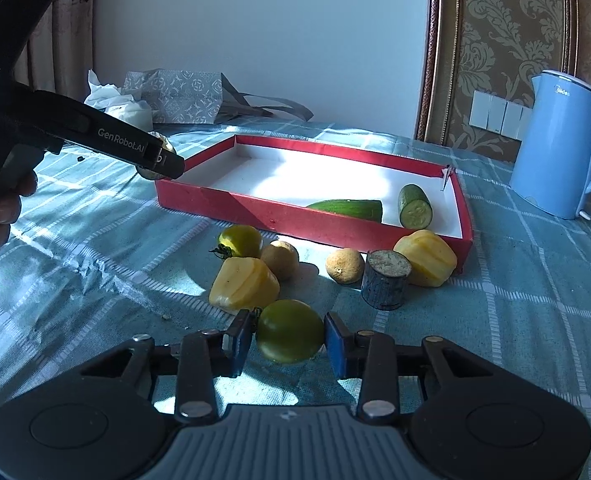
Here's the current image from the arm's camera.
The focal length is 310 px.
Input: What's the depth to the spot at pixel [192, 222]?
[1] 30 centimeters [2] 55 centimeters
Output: [1] 30 centimeters
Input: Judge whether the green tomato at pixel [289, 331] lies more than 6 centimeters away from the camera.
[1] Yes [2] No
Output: [1] Yes
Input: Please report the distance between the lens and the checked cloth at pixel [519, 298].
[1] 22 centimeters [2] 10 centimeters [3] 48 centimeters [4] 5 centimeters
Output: [1] 22 centimeters
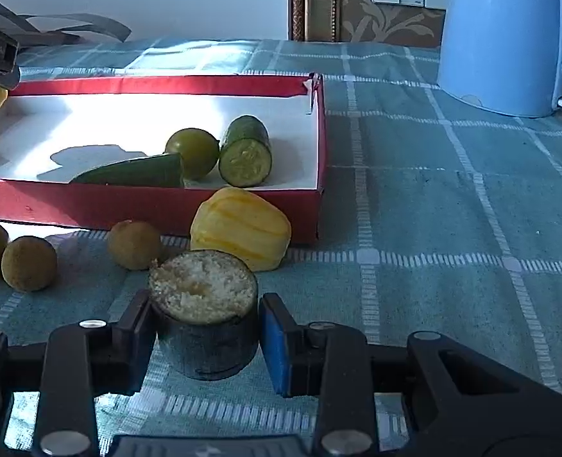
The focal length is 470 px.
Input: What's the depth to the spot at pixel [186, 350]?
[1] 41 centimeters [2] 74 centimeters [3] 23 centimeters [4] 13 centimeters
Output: [4] 13 centimeters
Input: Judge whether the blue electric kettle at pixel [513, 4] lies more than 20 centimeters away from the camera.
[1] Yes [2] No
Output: [1] Yes
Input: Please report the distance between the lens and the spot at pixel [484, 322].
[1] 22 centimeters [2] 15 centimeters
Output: [1] 22 centimeters
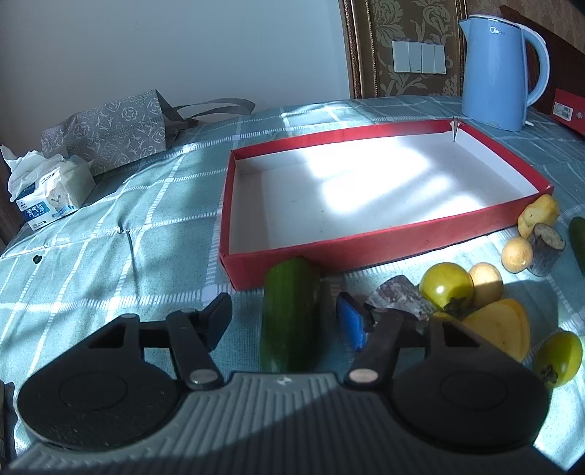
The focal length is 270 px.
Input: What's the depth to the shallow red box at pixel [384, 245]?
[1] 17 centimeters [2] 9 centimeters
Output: [1] 17 centimeters
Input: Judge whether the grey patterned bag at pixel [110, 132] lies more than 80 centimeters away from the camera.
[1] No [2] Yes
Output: [1] No
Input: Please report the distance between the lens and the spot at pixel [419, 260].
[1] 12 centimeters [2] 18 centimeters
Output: [2] 18 centimeters
